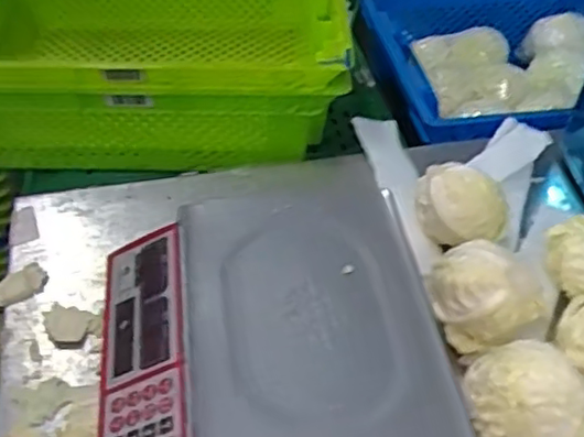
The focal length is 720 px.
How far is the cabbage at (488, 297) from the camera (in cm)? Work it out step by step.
Opposite edges: (434, 313), (533, 270)
Physical size ≈ 10.4 cm
Size in pixels = √((533 - 434)² + (313 - 270)²) = 108 px
Distance = focal length · physical size / size in pixels = 720 · 10.4 / 108 = 69.3 cm
